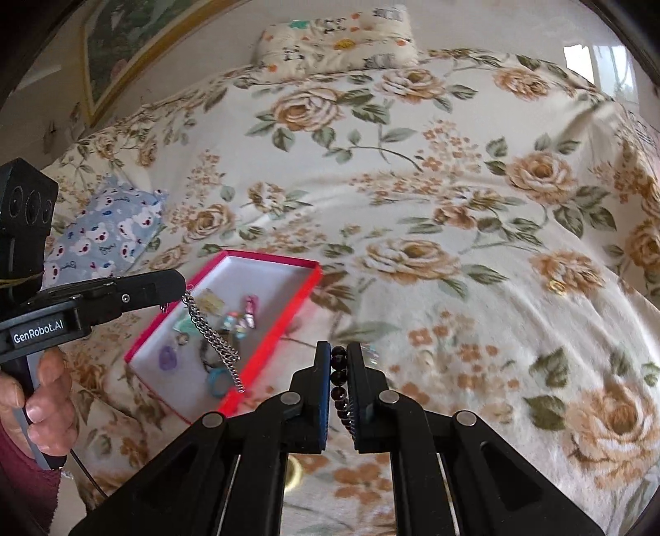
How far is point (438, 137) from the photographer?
46.5 centimetres

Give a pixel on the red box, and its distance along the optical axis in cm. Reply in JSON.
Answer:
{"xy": [270, 260], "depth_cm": 42.3}

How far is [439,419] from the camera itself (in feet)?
0.229

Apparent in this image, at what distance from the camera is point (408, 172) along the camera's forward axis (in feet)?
1.681

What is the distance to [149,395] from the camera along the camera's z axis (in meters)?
0.265

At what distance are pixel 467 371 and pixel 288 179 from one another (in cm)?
55.0

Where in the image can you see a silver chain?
(213, 334)

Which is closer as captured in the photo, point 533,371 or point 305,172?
point 533,371

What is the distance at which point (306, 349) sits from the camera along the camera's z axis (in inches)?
11.56

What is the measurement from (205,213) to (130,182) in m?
0.439

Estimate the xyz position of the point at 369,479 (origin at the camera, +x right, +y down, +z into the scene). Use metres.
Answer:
(0.028, 0.158, 0.157)

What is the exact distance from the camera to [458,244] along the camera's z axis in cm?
37.9

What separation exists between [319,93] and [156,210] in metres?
0.629

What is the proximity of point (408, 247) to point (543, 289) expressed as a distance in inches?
8.93

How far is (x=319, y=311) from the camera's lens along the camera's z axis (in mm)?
344

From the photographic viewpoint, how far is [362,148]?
51.7 centimetres

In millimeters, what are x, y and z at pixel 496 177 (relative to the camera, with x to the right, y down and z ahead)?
(355, -231, 443)

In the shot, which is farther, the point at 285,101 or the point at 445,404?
the point at 285,101

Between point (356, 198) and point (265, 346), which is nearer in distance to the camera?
point (265, 346)

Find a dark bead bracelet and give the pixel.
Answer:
[340,384]
